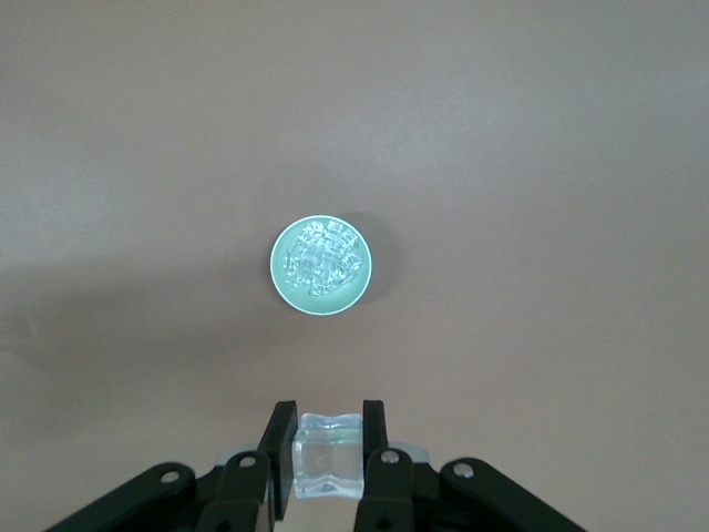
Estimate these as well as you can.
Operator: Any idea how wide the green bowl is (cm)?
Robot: Roughly 13.6 cm
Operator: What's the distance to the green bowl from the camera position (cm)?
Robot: Roughly 58.7 cm
